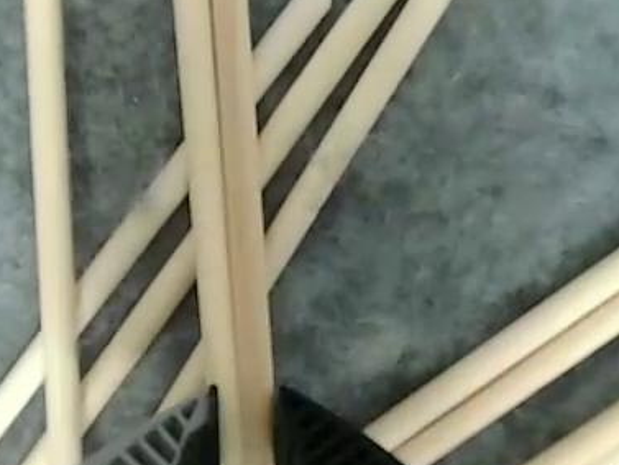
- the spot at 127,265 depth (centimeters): 13.1
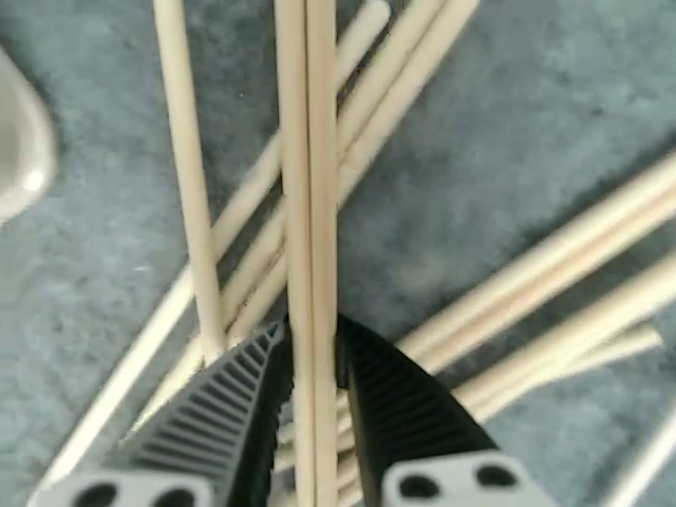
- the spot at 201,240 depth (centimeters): 11.9
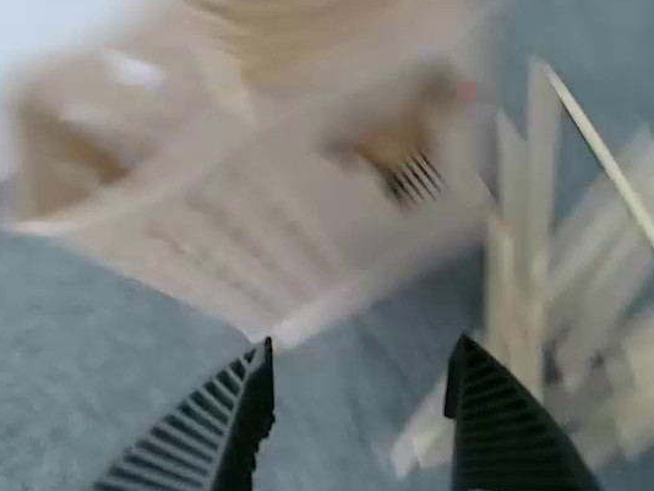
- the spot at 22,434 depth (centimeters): 29.4
